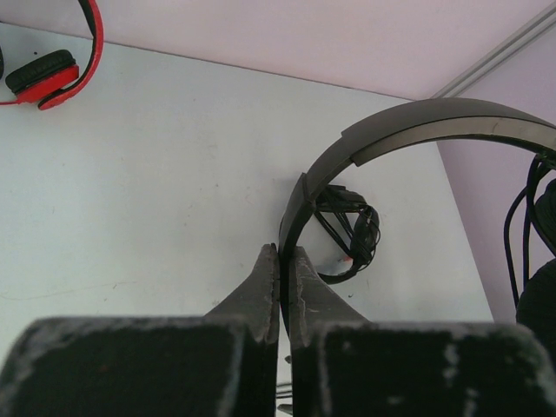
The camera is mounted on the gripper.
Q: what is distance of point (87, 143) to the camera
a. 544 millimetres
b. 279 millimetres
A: a.
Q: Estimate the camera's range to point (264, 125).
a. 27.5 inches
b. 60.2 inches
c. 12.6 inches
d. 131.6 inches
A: a.
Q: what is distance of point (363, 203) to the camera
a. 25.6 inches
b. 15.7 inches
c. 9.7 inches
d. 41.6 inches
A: a.
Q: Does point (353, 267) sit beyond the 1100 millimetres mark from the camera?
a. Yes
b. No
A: b.
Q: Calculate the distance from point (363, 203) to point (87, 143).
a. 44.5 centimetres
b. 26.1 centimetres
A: a.
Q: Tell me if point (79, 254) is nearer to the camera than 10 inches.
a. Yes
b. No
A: b.
